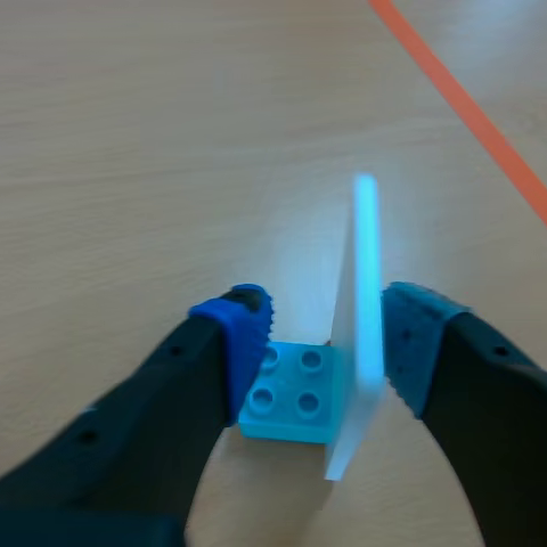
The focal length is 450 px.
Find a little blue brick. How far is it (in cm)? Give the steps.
Pixel: (291, 393)
Edge pixels: (287, 441), (297, 343)
Span in the image = √((297 - 287)² + (441 - 343)²) = 99 px
Real span ≈ 3.8 cm
Depth = focal length · real span / span in the image = 450 · 3.8 / 99 = 17.3 cm
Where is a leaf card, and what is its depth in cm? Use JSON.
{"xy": [366, 296], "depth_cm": 11.3}
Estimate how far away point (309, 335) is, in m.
0.190
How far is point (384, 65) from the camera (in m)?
0.295
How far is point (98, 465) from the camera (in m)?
0.069
